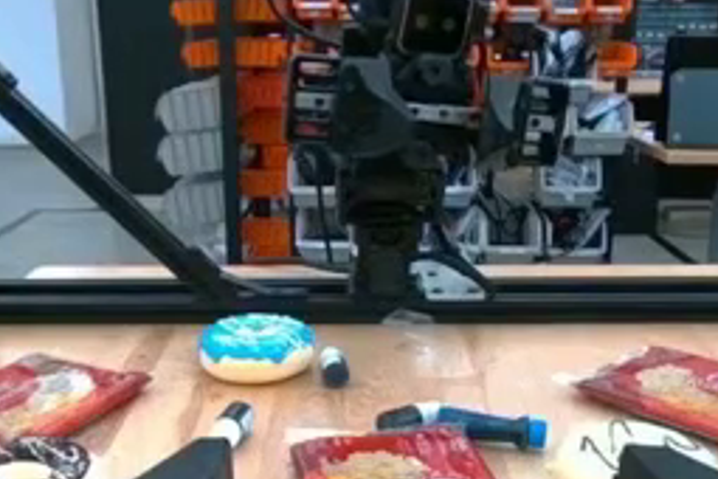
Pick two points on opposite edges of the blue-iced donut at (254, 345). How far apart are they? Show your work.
Actual size ≈ 7.9 cm
Opposite edges: (201, 347), (313, 347)
Size in pixels = 313 - 201 = 112 px
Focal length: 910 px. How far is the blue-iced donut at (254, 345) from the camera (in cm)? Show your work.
Distance = focal length × actual size / size in pixels = 910 × 7.9 / 112 = 64.2 cm
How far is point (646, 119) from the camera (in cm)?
233.2
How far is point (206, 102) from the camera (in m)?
2.732
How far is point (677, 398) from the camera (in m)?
0.582
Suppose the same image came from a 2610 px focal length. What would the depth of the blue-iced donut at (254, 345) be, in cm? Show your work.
Distance = focal length × actual size / size in pixels = 2610 × 7.9 / 112 = 184.1 cm
